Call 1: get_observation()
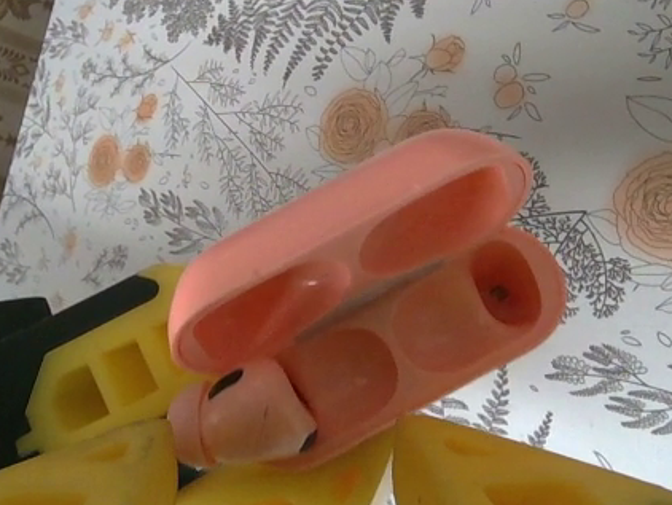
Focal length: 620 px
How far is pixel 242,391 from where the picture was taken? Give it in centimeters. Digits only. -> 9.3
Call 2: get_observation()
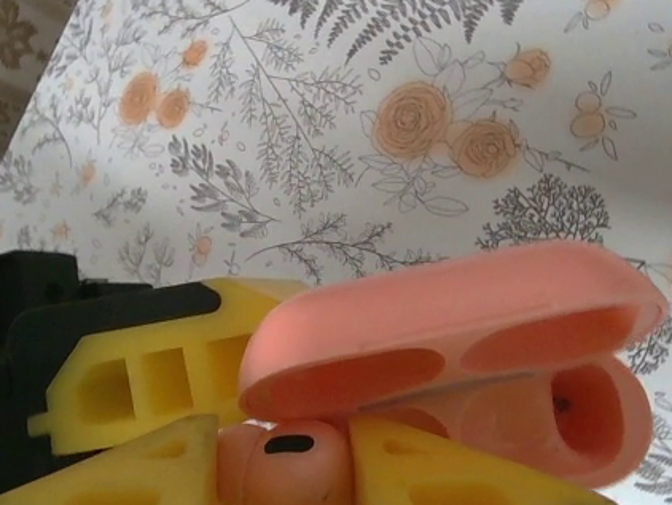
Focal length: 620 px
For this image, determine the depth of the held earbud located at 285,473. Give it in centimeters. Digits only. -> 8.4
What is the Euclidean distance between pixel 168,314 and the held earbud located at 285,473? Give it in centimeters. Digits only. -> 3.8
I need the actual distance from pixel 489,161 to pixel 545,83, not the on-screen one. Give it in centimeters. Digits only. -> 4.0
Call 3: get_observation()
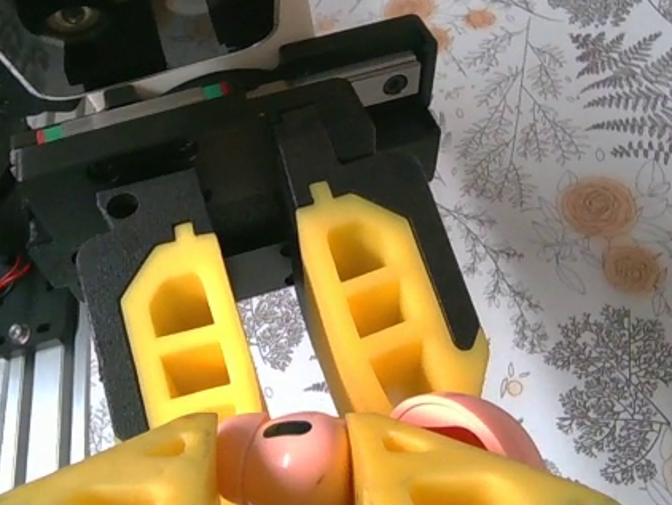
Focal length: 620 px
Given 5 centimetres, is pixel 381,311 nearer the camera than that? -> no
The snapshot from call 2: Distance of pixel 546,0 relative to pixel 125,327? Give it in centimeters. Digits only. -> 25.0
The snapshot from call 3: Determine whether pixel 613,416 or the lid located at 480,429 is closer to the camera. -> lid located at 480,429
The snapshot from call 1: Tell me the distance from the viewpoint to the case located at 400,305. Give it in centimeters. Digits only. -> 10.4
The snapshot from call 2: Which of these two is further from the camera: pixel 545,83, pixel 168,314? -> pixel 545,83
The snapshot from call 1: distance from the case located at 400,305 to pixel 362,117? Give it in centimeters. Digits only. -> 22.1
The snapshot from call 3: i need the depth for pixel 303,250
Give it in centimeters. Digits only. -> 11.5
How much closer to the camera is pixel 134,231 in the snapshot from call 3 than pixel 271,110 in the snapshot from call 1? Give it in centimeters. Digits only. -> 23.5
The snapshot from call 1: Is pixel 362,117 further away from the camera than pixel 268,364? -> yes
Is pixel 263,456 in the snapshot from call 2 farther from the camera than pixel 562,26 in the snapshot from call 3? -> no
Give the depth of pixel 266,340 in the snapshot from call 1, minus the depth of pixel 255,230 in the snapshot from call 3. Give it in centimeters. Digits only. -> -5.0
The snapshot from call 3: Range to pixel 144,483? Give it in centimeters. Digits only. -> 7.1
